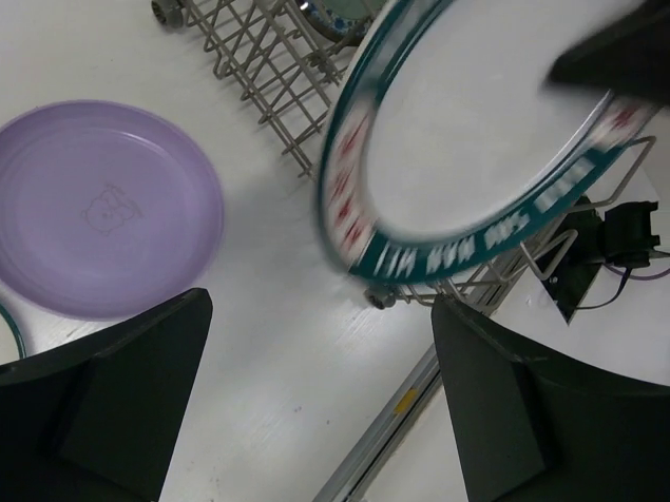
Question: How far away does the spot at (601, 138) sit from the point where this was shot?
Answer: Around 0.210 metres.

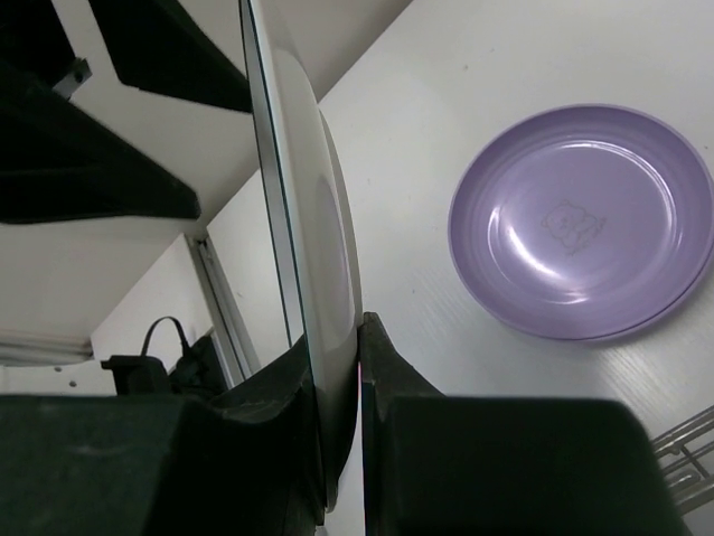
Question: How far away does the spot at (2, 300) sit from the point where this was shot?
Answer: Around 0.651 metres.

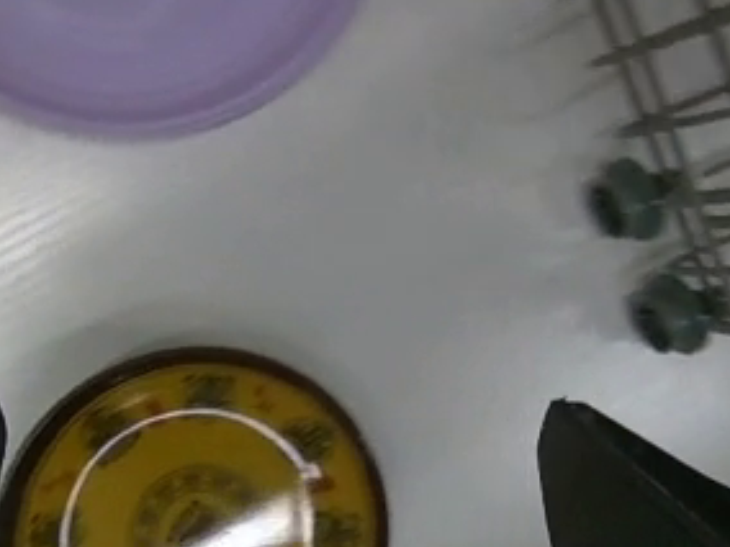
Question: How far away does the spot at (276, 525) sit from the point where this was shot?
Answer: Around 0.389 metres.

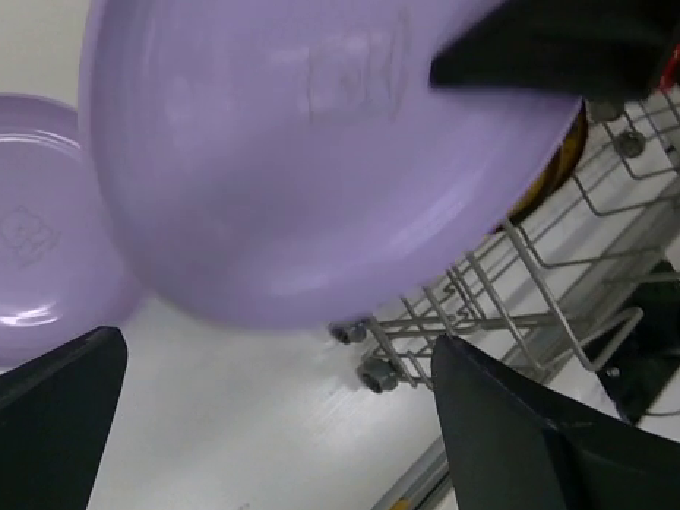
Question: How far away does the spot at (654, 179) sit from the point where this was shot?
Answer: Around 0.781 metres.

